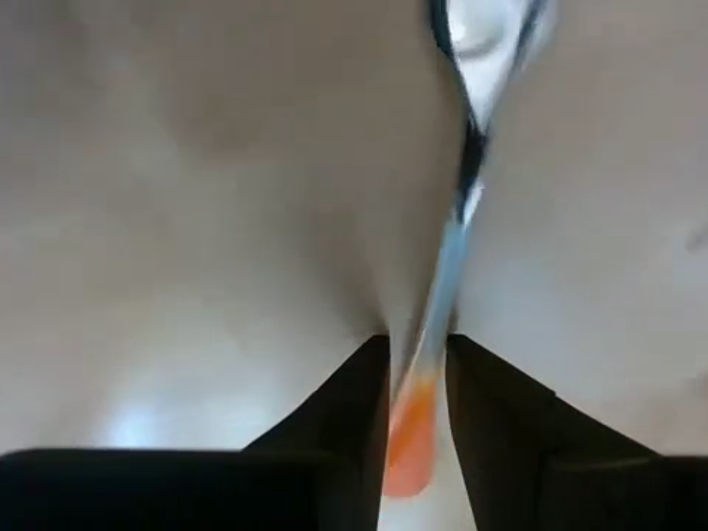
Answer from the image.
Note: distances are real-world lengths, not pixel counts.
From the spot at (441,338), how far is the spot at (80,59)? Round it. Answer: approx. 3 in
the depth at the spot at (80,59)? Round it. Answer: approx. 3 in
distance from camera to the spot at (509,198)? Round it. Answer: approx. 3 in
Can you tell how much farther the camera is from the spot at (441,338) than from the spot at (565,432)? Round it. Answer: approx. 2 in
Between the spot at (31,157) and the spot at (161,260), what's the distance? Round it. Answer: approx. 1 in
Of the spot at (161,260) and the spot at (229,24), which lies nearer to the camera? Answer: the spot at (229,24)
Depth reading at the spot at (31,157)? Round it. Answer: approx. 3 in
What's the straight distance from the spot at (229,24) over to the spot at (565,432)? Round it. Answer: approx. 3 in
